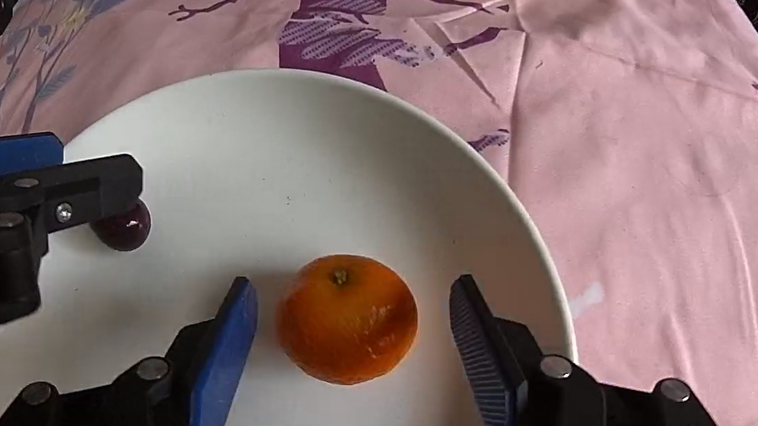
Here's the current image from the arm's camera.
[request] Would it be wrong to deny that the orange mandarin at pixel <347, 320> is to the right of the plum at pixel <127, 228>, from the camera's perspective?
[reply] Yes.
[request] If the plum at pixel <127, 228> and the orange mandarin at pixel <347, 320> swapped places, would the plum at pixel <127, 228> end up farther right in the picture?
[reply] Yes.
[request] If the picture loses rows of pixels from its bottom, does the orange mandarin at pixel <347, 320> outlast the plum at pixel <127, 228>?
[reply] No.
